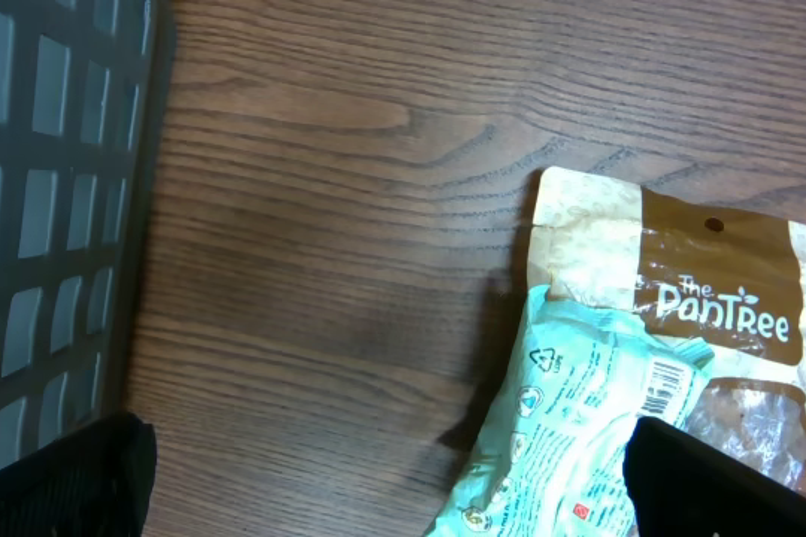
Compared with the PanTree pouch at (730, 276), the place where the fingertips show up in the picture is lower.
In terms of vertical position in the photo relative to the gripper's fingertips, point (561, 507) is further down.
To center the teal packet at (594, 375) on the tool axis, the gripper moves 8 cm right and 4 cm down.
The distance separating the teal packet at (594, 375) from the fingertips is 12 cm.
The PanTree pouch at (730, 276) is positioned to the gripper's right.
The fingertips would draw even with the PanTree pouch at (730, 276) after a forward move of 10 cm.
